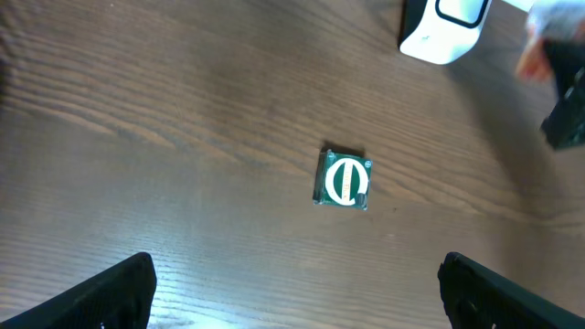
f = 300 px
my fingertips and the dark green ointment box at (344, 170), less than 20 centimetres apart? No.
